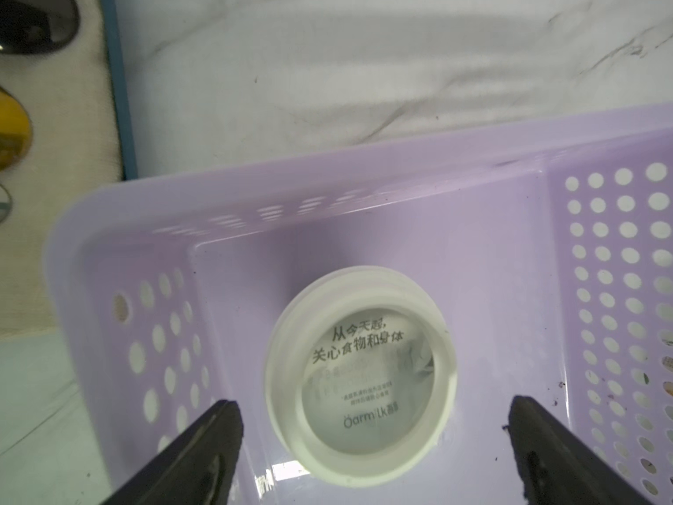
Query: Along the direction of approach, how far does the basket at <538, 221> lie ahead of the tips? No need to be exact. Write numbers in words.
Result: thirteen centimetres
Query: I need to center on the basket at <538, 221>. Shift left or right?
Result: right
